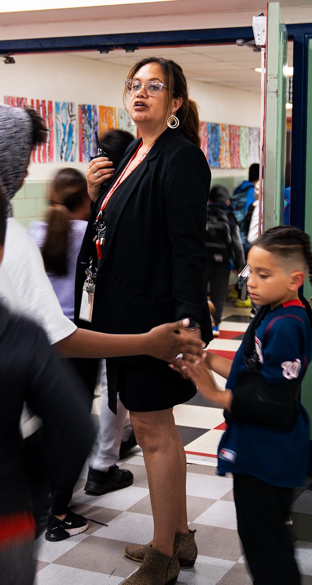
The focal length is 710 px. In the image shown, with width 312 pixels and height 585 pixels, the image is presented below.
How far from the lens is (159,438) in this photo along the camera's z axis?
2.25m

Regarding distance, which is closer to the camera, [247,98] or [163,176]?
[163,176]

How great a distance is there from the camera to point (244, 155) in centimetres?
1165

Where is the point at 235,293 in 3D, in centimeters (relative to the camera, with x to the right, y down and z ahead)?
(104, 1, 923)

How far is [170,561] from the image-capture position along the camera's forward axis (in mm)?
2282

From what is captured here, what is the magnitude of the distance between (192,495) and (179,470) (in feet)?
2.89

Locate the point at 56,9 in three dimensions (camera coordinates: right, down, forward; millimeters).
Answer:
(-473, -1339, 3345)

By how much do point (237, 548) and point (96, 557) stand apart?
1.70 feet

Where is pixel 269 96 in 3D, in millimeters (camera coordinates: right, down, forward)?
(408, -705, 2544)

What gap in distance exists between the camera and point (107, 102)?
7.68 meters

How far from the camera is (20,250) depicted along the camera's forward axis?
138 cm

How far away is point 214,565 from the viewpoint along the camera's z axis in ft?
8.08

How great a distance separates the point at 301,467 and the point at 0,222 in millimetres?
1149

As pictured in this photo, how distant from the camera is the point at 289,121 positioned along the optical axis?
31.5 ft

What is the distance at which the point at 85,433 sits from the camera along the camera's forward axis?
3.62ft

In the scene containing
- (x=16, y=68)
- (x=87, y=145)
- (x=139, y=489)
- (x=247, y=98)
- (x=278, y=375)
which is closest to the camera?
(x=278, y=375)

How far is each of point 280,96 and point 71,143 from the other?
4.75 metres

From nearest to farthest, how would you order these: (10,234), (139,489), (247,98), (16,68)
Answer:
(10,234) → (139,489) → (16,68) → (247,98)

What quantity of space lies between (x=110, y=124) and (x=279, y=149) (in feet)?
17.4

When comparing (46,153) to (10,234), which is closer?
(10,234)

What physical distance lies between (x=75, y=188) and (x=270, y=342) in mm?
1476

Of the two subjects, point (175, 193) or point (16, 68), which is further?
point (16, 68)

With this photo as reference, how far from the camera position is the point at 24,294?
1369 mm
